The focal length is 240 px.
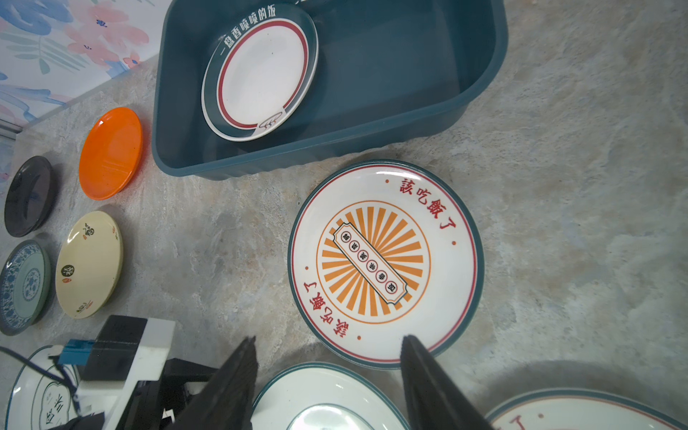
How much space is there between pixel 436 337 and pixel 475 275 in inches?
2.29

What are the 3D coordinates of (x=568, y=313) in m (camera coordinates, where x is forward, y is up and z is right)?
(0.188, -0.072, 0.189)

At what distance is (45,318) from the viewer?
41.7 centimetres

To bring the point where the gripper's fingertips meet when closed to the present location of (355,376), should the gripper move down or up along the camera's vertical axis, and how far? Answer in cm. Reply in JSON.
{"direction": "down", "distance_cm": 8.6}

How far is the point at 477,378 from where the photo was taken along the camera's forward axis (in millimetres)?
200

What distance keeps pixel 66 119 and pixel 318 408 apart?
27.57 inches

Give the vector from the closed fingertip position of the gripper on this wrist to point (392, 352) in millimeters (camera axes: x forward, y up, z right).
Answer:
(118, -63, 60)

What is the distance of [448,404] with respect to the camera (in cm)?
6.3

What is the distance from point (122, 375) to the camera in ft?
0.549

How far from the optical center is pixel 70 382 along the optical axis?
1.118 ft

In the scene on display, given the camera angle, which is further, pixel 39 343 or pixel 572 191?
pixel 39 343

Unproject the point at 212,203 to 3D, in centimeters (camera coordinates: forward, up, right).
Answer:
(32.9, 1.4, -15.4)

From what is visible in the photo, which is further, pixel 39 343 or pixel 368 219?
pixel 39 343

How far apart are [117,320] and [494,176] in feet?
1.069

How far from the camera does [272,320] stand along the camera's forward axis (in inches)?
10.66

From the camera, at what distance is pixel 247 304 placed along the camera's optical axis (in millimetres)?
285

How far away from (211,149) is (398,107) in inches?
9.47

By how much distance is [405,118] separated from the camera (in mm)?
182

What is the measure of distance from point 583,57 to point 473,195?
14.6cm

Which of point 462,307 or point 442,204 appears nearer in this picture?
point 462,307

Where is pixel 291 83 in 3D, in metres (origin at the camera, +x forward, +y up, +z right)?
(0.290, 0.148, -0.041)

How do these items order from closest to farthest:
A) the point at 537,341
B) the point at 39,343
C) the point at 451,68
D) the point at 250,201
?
the point at 537,341, the point at 451,68, the point at 250,201, the point at 39,343

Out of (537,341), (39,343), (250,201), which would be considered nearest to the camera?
(537,341)

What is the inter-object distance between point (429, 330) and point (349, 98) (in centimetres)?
23.6

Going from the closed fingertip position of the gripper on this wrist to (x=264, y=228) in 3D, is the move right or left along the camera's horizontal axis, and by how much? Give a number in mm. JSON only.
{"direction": "left", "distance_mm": 73}

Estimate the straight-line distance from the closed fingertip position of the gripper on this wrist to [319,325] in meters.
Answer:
0.152

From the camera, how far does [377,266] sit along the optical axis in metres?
0.237
